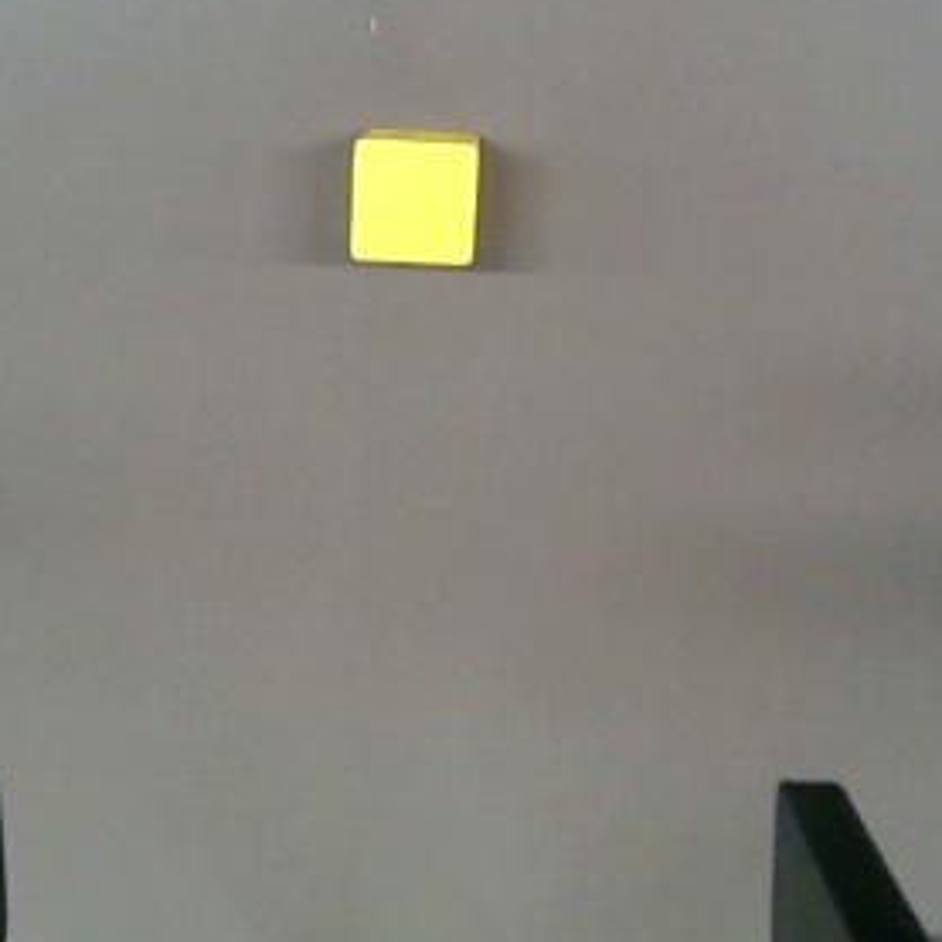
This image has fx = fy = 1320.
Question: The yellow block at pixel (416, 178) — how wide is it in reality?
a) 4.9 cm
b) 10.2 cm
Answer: a

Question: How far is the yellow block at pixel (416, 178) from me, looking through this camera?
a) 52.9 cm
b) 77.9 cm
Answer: a

